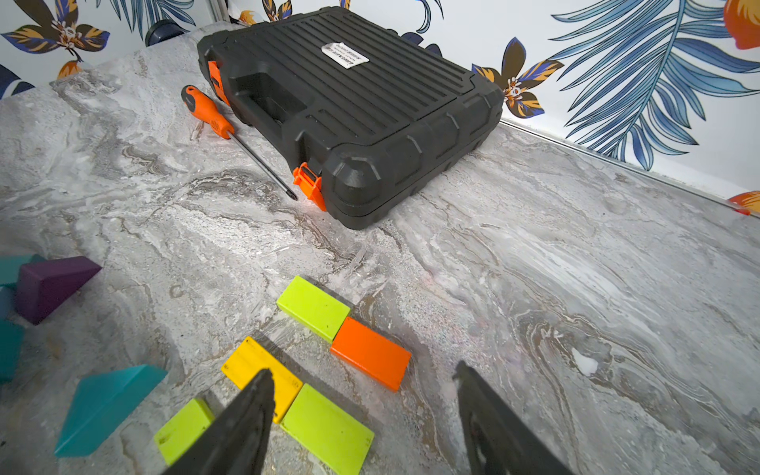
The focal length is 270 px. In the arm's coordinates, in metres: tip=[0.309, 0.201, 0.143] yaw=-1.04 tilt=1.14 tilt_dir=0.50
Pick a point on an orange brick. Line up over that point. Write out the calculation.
Orange brick: pixel (370, 357)
Spot straight below the gripper: (356, 422)
Error right in the picture ~ 0.009 m
Error up in the picture ~ 0.040 m
Picture right, in the arm's axes = (cos(yaw), sin(yaw)) = (cos(-1.04), sin(-1.04)) = (0.506, -0.862)
Picture up, in the arm's axes = (-sin(yaw), cos(yaw)) = (0.862, 0.506)
Move = error right * picture right + error up * picture up = 0.009 * (0.506, -0.862) + 0.040 * (0.862, 0.506) = (0.039, 0.012) m
Goal = tip + move = (0.309, 0.201) + (0.039, 0.012) = (0.348, 0.213) m
Length of the move = sqrt(0.039**2 + 0.012**2) = 0.041 m
Already lined up (within 0.02 m)? 0.041 >= 0.02, so no
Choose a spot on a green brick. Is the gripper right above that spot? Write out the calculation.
Green brick: pixel (327, 427)
Spot straight below the gripper: (356, 422)
Error right in the picture ~ -0.020 m
Error up in the picture ~ -0.003 m
Picture right, in the arm's axes = (cos(yaw), sin(yaw)) = (cos(-1.04), sin(-1.04)) = (0.506, -0.862)
Picture up, in the arm's axes = (-sin(yaw), cos(yaw)) = (0.862, 0.506)
Move = error right * picture right + error up * picture up = -0.020 * (0.506, -0.862) + (-0.003) * (0.862, 0.506) = (-0.013, 0.016) m
Goal = tip + move = (0.309, 0.201) + (-0.013, 0.016) = (0.296, 0.217) m
Length of the move = sqrt((-0.013)**2 + 0.016**2) = 0.021 m
Lined up (within 0.02 m)? 0.021 >= 0.02, so no
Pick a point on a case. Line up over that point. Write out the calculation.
Case: pixel (349, 107)
Spot straight below the gripper: (356, 422)
Error right in the picture ~ -0.021 m
Error up in the picture ~ 0.274 m
Picture right, in the arm's axes = (cos(yaw), sin(yaw)) = (cos(-1.04), sin(-1.04)) = (0.506, -0.862)
Picture up, in the arm's axes = (-sin(yaw), cos(yaw)) = (0.862, 0.506)
Move = error right * picture right + error up * picture up = -0.021 * (0.506, -0.862) + 0.274 * (0.862, 0.506) = (0.226, 0.157) m
Goal = tip + move = (0.309, 0.201) + (0.226, 0.157) = (0.535, 0.358) m
Length of the move = sqrt(0.226**2 + 0.157**2) = 0.275 m
Already lined up (within 0.02 m)? 0.275 >= 0.02, so no
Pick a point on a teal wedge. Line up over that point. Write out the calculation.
Teal wedge: pixel (106, 407)
Spot straight below the gripper: (356, 422)
Error right in the picture ~ -0.167 m
Error up in the picture ~ 0.004 m
Picture right, in the arm's axes = (cos(yaw), sin(yaw)) = (cos(-1.04), sin(-1.04)) = (0.506, -0.862)
Picture up, in the arm's axes = (-sin(yaw), cos(yaw)) = (0.862, 0.506)
Move = error right * picture right + error up * picture up = -0.167 * (0.506, -0.862) + 0.004 * (0.862, 0.506) = (-0.081, 0.146) m
Goal = tip + move = (0.309, 0.201) + (-0.081, 0.146) = (0.228, 0.347) m
Length of the move = sqrt((-0.081)**2 + 0.146**2) = 0.167 m
Already lined up (within 0.02 m)? 0.167 >= 0.02, so no
